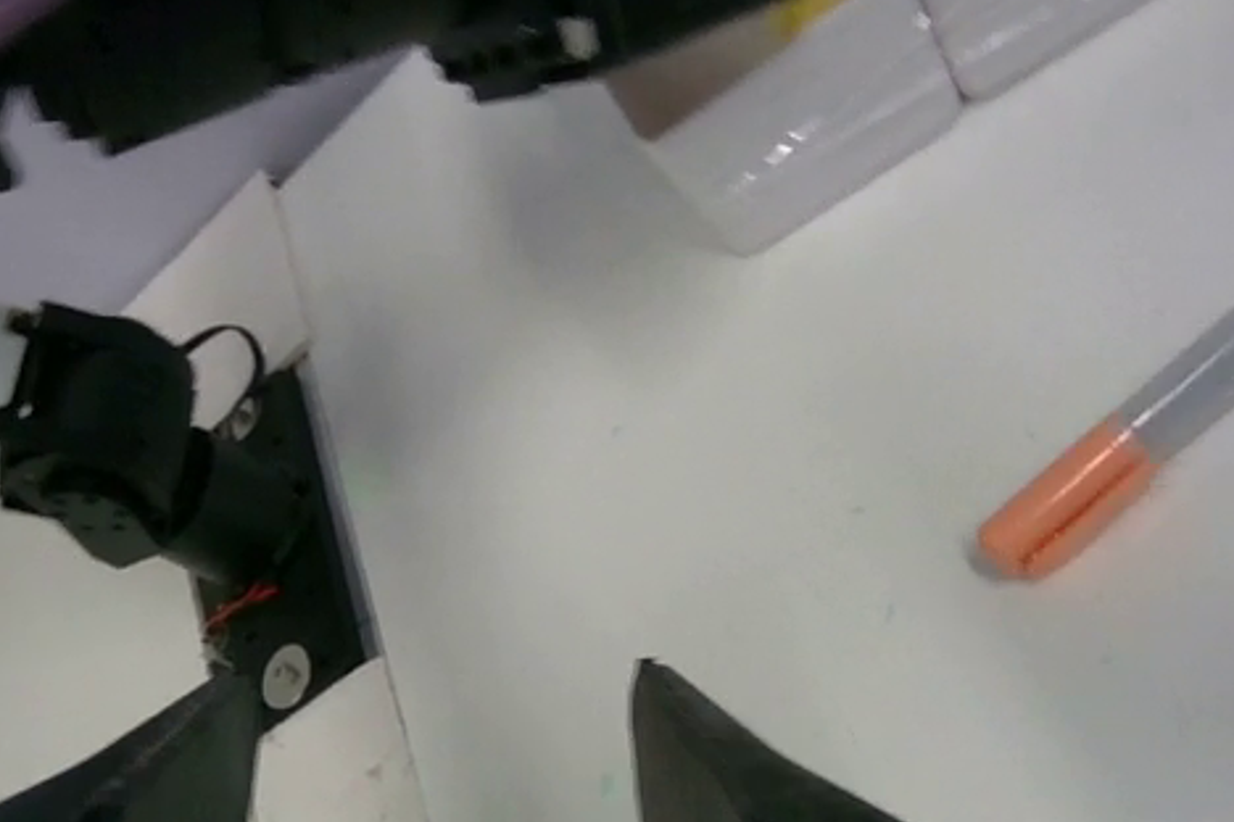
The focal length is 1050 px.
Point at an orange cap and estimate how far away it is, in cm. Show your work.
Pixel: (1103, 470)
Edges: (997, 568), (1141, 441)
Size in the image = √((1141 − 997)² + (568 − 441)²) = 192 px
True size ≈ 4.9 cm
Depth = focal length × true size ÷ size in the image = 1050 × 4.9 ÷ 192 = 26.8 cm
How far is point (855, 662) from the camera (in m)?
0.310
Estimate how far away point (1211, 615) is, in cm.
25.6
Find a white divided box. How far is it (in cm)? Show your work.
Pixel: (765, 127)
Edges: (667, 173), (931, 41)
Size in the image = √((931 − 667)² + (173 − 41)²) = 295 px
True size ≈ 9.0 cm
Depth = focal length × true size ÷ size in the image = 1050 × 9.0 ÷ 295 = 32.0 cm
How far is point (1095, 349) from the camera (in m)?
0.298
